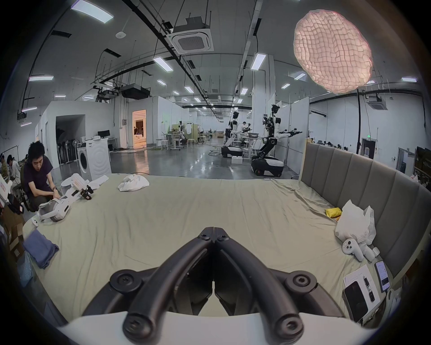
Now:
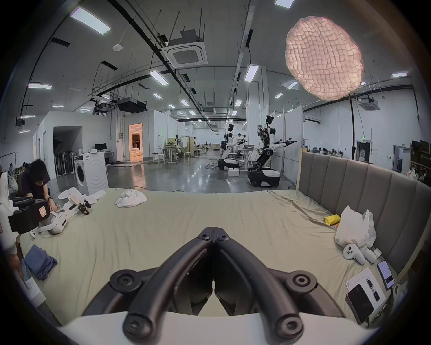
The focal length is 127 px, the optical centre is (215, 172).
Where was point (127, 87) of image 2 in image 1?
[130, 74]
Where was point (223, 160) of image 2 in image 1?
[226, 147]
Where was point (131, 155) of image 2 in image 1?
[134, 142]
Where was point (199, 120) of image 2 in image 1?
[204, 107]
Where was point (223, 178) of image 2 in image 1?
[226, 165]
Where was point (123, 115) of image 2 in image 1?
[127, 102]
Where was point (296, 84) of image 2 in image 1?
[303, 75]
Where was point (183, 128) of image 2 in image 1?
[188, 114]
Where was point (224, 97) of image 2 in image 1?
[230, 84]
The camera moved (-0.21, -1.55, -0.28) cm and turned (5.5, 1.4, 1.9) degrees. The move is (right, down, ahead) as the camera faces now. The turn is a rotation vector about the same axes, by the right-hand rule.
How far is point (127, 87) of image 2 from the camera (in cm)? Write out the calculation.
Match in image 1: (130, 74)
Lens distortion: too large to triangulate
Depth by eye ≈ 481.1 cm
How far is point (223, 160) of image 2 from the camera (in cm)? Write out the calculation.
Match in image 1: (226, 147)
Lens distortion: small
With the camera's turn undone = (226, 147) rotated by (-5.5, -1.4, -1.9) degrees = (222, 159)
Disparity in x = 222 - 223 = -1 px, too small to triangulate
Depth by eye ≈ 411.7 cm
